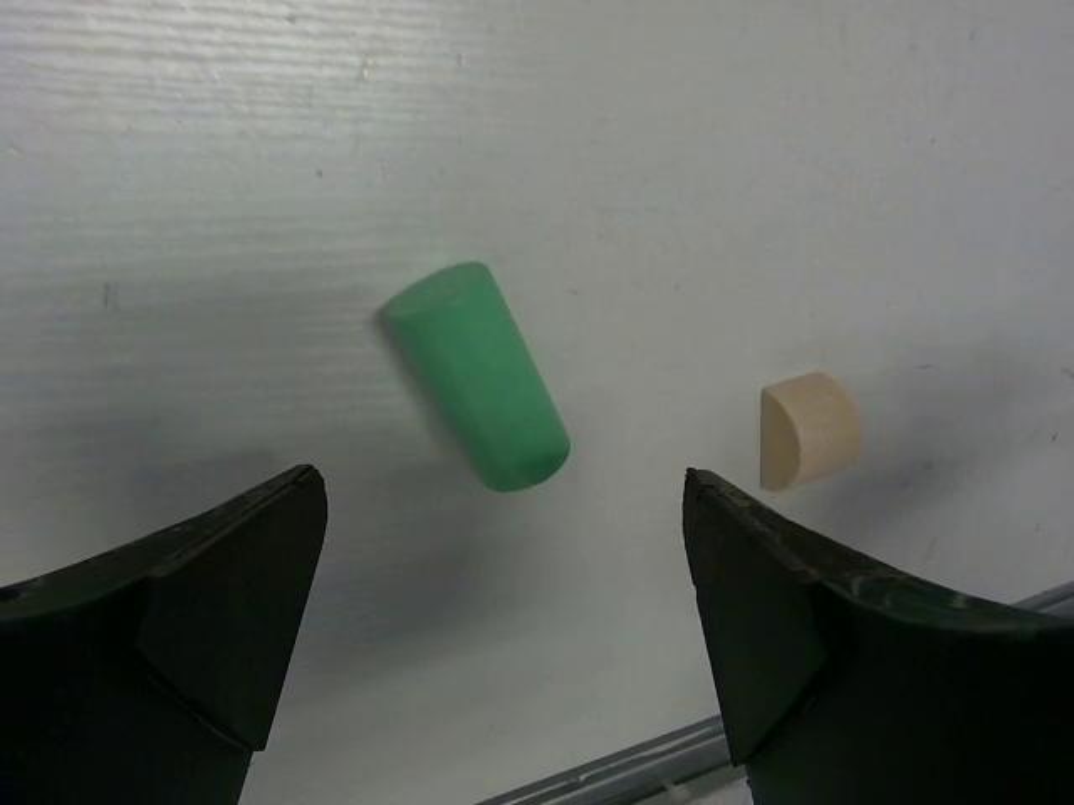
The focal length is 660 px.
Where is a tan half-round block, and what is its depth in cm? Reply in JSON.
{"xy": [811, 430], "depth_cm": 24.2}
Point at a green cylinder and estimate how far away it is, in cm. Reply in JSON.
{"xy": [475, 398], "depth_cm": 17.5}
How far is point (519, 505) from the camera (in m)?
0.22
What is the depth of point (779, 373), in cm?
25.1
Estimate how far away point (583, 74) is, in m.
0.19
